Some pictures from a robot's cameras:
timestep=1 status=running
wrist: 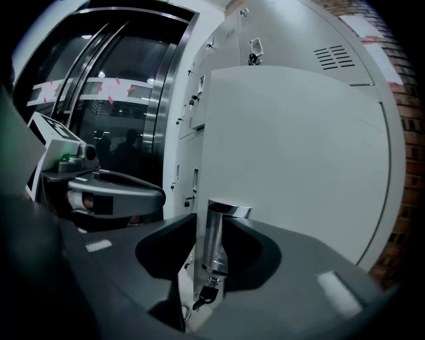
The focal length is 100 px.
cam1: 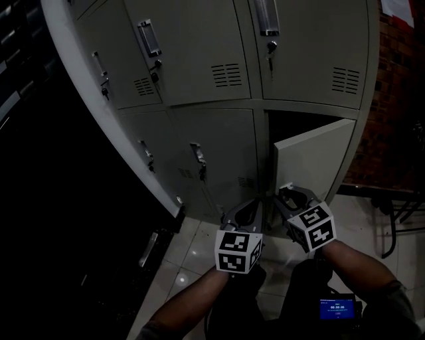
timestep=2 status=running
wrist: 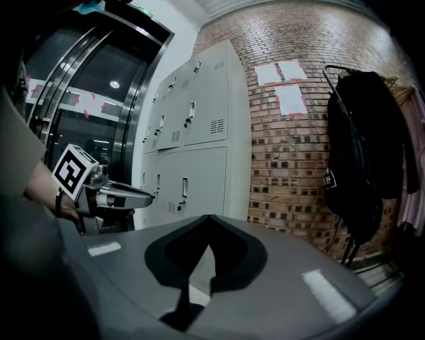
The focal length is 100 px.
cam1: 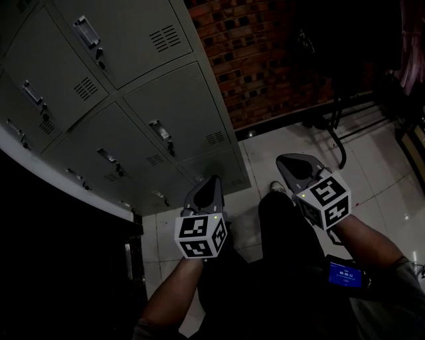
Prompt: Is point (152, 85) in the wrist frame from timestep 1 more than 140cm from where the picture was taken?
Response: No

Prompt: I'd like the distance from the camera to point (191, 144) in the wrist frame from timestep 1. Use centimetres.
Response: The distance from the camera to point (191, 144) in the wrist frame from timestep 1 is 49.8cm.

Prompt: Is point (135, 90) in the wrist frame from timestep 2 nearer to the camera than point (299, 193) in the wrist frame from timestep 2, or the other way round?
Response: Of point (135, 90) in the wrist frame from timestep 2 and point (299, 193) in the wrist frame from timestep 2, the one nearer the lens is point (299, 193) in the wrist frame from timestep 2.

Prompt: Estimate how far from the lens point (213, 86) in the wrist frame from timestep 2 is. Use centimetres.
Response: The camera sees point (213, 86) in the wrist frame from timestep 2 at a depth of 46.8cm.

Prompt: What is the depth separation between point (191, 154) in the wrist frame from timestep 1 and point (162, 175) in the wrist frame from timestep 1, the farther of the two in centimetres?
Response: Point (162, 175) in the wrist frame from timestep 1 is more remote from the camera than point (191, 154) in the wrist frame from timestep 1 by 21.2cm.

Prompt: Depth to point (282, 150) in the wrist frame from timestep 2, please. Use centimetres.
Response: Point (282, 150) in the wrist frame from timestep 2 has a depth from the camera of 62.2cm.

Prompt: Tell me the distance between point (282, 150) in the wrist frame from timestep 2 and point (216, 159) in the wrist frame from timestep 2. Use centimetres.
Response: distance from point (282, 150) in the wrist frame from timestep 2 to point (216, 159) in the wrist frame from timestep 2 is roughly 52.4cm

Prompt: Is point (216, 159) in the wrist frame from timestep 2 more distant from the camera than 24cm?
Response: Yes

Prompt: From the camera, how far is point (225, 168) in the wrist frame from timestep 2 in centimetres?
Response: Point (225, 168) in the wrist frame from timestep 2 lies at roughly 40.4cm from the camera.

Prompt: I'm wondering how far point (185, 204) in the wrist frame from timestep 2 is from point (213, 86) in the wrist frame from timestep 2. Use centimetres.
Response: The estimated distance from point (185, 204) in the wrist frame from timestep 2 to point (213, 86) in the wrist frame from timestep 2 is 66.9cm.

